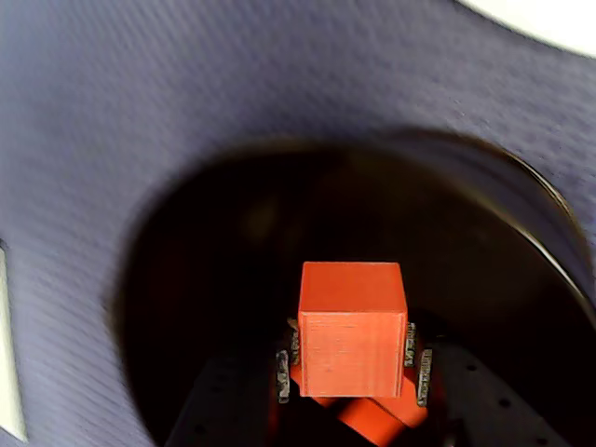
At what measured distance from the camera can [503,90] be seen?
0.170 m

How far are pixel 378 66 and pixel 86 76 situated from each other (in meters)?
0.146

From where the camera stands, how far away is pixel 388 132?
0.191 m

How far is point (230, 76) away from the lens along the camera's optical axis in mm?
202

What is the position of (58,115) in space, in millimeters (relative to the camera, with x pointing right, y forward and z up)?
(-148, 229, 56)

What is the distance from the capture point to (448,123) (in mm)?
181

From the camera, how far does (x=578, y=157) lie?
0.167m

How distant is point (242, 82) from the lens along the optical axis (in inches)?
7.91

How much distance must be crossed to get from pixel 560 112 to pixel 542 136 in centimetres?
1.2

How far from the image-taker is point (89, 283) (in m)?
0.254

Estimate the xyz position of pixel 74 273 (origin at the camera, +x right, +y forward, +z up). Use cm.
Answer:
(-14.9, 25.5, -3.0)

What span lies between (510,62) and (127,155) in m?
0.174

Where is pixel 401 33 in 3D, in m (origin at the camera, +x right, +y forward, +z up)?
(0.024, 0.176, 0.069)

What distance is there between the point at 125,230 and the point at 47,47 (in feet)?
0.371

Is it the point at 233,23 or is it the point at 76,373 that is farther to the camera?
the point at 76,373

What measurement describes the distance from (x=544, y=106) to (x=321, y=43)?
87mm

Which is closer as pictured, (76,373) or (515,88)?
(515,88)

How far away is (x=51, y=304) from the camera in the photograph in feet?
0.877

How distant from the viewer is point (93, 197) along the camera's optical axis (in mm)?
237

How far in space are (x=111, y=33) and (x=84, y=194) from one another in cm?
8.5

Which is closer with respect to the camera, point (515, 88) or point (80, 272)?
point (515, 88)
